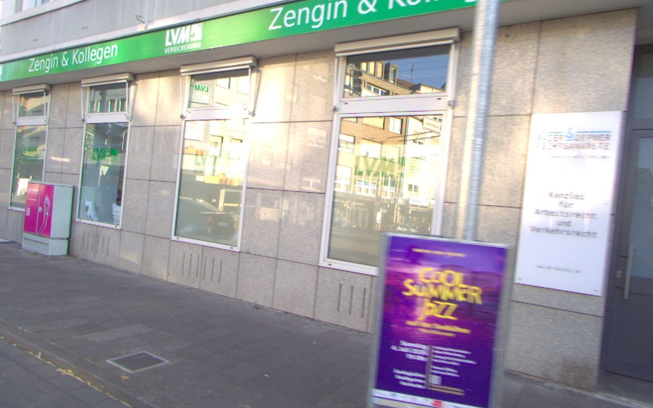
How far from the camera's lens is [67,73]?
7997 mm

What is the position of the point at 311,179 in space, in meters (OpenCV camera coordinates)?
(-0.19, -0.29, 5.45)

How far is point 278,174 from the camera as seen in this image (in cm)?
573

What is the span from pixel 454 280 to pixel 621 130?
104 inches

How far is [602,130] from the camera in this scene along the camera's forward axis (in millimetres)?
3808

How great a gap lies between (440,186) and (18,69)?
896 centimetres

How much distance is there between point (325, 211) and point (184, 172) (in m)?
2.74

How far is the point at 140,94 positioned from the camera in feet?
24.4

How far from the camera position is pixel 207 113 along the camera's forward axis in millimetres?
6528

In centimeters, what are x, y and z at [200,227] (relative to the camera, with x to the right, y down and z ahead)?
(-198, 36, 677)

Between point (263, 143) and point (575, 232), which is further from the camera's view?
point (263, 143)

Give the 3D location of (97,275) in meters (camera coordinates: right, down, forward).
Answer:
(-3.64, 1.09, 6.83)

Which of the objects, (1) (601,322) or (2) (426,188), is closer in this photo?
(1) (601,322)

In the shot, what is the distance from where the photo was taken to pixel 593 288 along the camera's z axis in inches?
148

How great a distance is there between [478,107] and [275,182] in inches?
147

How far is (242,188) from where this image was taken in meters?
5.86

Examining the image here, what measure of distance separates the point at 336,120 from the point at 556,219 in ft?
8.69

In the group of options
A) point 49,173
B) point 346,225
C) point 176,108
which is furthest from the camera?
point 49,173

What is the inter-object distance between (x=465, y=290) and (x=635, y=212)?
3.14 metres

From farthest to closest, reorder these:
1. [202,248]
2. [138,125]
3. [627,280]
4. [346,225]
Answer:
[138,125] → [202,248] → [346,225] → [627,280]

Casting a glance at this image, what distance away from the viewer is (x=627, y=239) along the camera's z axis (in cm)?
421

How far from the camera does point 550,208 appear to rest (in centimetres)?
400
